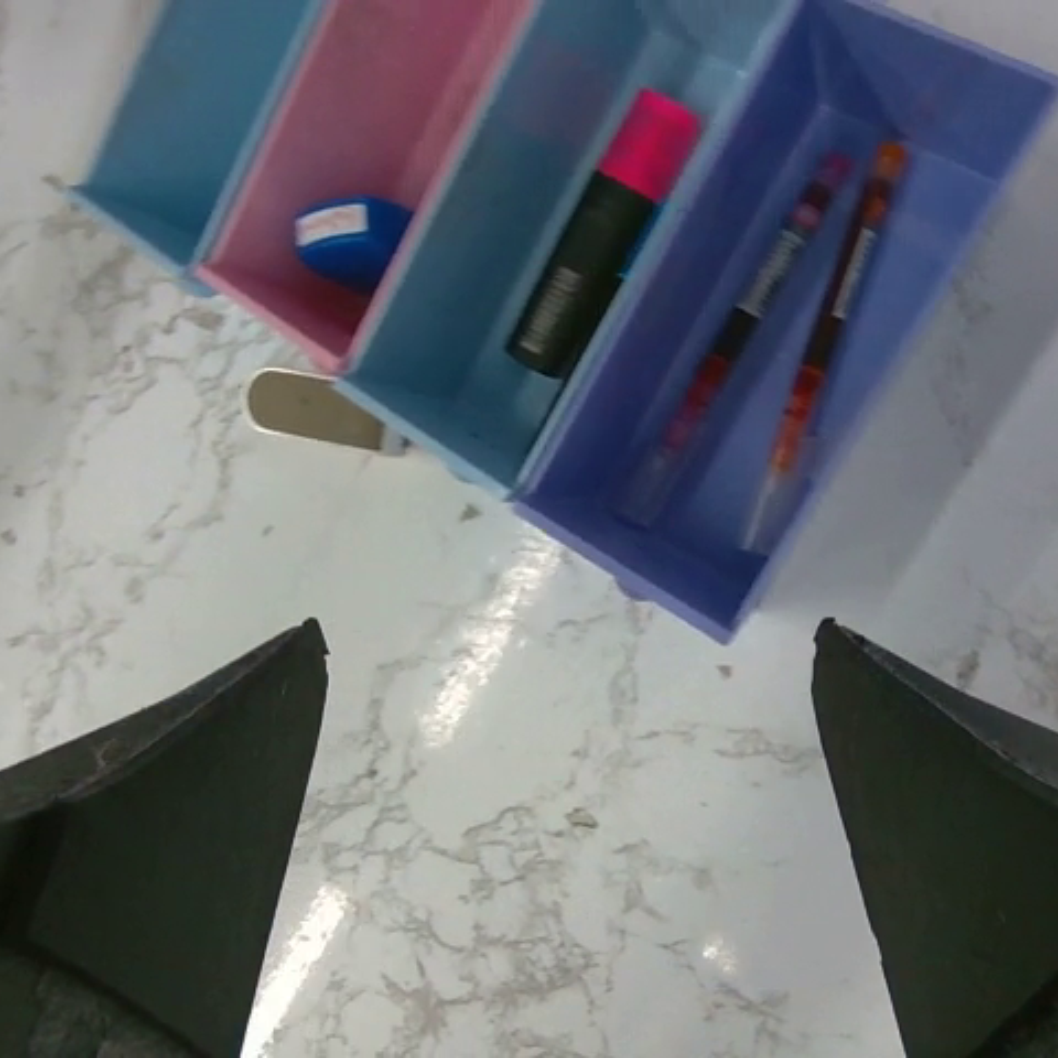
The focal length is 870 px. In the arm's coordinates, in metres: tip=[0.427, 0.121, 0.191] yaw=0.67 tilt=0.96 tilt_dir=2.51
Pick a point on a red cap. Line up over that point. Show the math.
Red cap: pixel (649, 155)
Going straight down, the gripper lands at: (691, 621)
Error right in the picture ≈ -0.025 m
Error up in the picture ≈ 0.160 m
Picture right, in the arm's axes = (cos(yaw), sin(yaw)) = (cos(0.67), sin(0.67)) = (0.784, 0.621)
Picture up, in the arm's axes = (-sin(yaw), cos(yaw)) = (-0.621, 0.784)
Move = error right · picture right + error up · picture up = -0.025 · (0.784, 0.621) + 0.160 · (-0.621, 0.784) = (-0.119, 0.110) m
Target = tip + move = (0.427, 0.121) + (-0.119, 0.110) = (0.308, 0.231) m
Distance to move = √((-0.119)² + 0.110²) = 0.162 m
Already lined up (within 0.02 m)? 0.162 ≥ 0.02, so no
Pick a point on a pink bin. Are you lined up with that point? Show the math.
Pink bin: pixel (384, 98)
Going straight down, the gripper lands at: (691, 621)
Error right in the picture ≈ -0.127 m
Error up in the picture ≈ 0.196 m
Picture right, in the arm's axes = (cos(yaw), sin(yaw)) = (cos(0.67), sin(0.67)) = (0.784, 0.621)
Picture up, in the arm's axes = (-sin(yaw), cos(yaw)) = (-0.621, 0.784)
Move = error right · picture right + error up · picture up = -0.127 · (0.784, 0.621) + 0.196 · (-0.621, 0.784) = (-0.221, 0.075) m
Target = tip + move = (0.427, 0.121) + (-0.221, 0.075) = (0.206, 0.196) m
Distance to move = √((-0.221)² + 0.075²) = 0.233 m
Lined up (within 0.02 m)? 0.233 ≥ 0.02, so no
